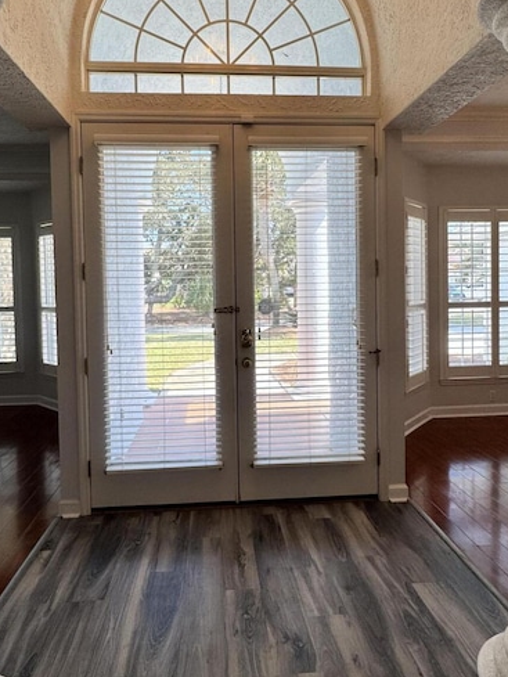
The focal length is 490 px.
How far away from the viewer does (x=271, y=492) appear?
3050mm

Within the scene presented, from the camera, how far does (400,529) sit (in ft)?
9.08

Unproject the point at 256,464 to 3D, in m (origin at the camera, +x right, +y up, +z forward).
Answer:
(0.02, -0.74, 3.01)

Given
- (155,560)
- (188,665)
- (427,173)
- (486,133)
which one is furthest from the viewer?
(427,173)

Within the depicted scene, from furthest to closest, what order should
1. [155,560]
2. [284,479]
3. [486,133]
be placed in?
[486,133], [284,479], [155,560]

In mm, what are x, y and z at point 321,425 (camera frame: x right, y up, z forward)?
(410, -508, 3009)

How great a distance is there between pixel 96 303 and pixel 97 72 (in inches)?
53.0

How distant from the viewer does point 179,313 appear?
284 cm

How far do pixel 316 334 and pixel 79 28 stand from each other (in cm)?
223

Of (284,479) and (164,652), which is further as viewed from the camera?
(284,479)

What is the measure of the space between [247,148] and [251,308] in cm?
93

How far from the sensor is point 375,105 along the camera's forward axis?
2812 mm

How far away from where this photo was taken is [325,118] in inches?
110

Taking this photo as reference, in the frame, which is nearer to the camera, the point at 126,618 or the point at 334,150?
the point at 126,618

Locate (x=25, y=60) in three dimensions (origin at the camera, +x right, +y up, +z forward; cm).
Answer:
(-97, 118, 194)

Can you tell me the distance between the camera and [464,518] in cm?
293

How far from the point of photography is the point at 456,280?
4.86 metres

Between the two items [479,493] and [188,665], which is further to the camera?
[479,493]

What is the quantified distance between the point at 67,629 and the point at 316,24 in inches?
132

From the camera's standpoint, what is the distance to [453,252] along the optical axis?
4840mm

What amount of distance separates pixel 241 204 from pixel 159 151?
56cm

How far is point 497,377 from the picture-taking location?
16.3 feet

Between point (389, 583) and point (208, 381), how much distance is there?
1.36 meters
